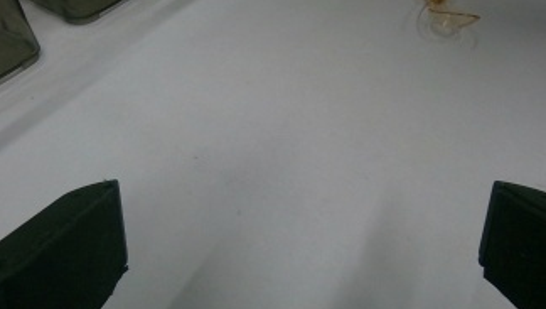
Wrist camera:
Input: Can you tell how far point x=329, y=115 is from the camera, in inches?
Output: Approximately 7.0 inches
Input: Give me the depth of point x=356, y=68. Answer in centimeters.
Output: Approximately 20.1 centimeters
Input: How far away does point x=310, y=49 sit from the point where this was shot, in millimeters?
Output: Approximately 206 millimeters
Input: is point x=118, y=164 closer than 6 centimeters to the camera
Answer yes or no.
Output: No
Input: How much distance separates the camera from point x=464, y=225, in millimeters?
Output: Approximately 147 millimeters
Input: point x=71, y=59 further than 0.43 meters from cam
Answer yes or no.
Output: No
